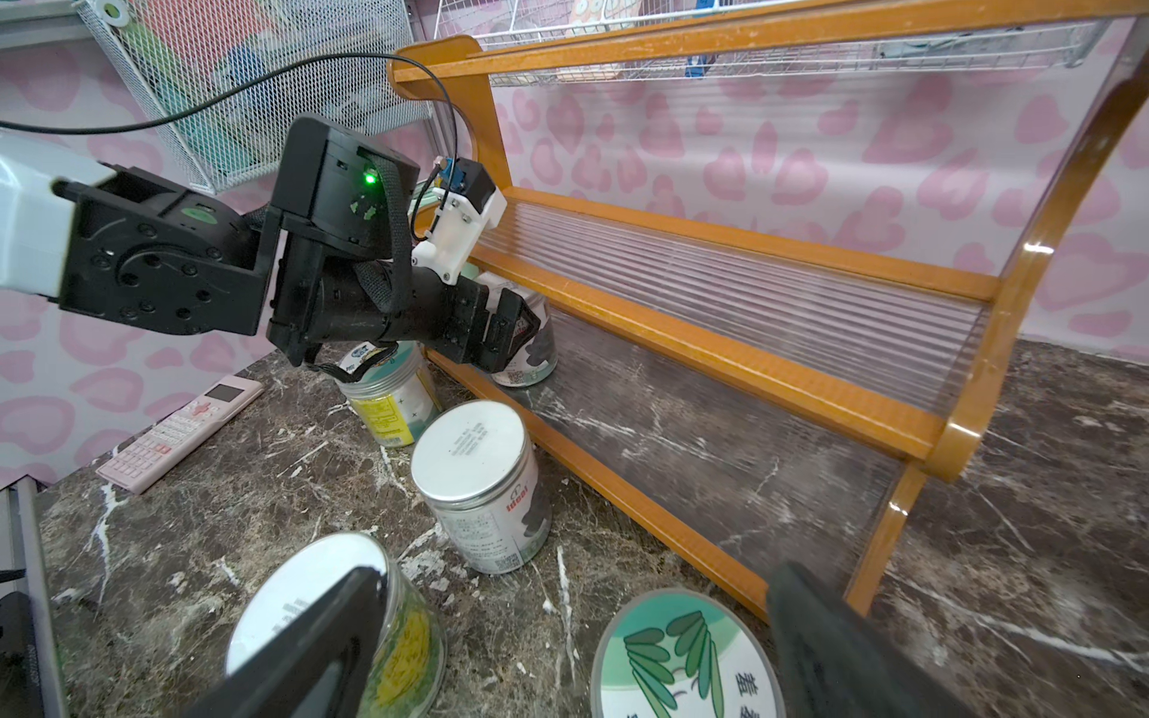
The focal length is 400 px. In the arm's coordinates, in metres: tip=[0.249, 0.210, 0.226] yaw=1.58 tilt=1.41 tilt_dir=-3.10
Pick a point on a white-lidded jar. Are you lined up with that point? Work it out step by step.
White-lidded jar: at (473, 459)
Spot straight below the gripper: below the picture
Offset right in the picture: about -0.088 m
Offset up in the picture: about 0.140 m
Picture right, in the arm's axes = (cos(yaw), sin(yaw)) = (cos(1.58), sin(1.58)) = (-0.009, 1.000)
Picture up, in the arm's axes = (-sin(yaw), cos(yaw)) = (-1.000, -0.009)
Move = offset right * picture right + offset up * picture up = -0.088 * (-0.009, 1.000) + 0.140 * (-1.000, -0.009) = (-0.139, -0.089) m
Goal = tip + move = (0.249, 0.210) + (-0.139, -0.089) = (0.110, 0.121) m
Length of the move = sqrt((-0.139)^2 + (-0.089)^2) = 0.165 m
Lined up (within 0.02 m)? 0.165 >= 0.02, so no
